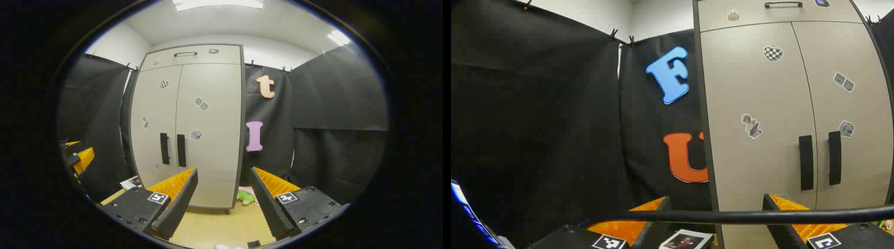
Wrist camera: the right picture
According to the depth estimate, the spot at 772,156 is thirty-seven centimetres from the camera.
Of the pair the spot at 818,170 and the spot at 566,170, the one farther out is the spot at 566,170.
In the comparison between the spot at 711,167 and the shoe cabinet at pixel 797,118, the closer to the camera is the shoe cabinet at pixel 797,118.
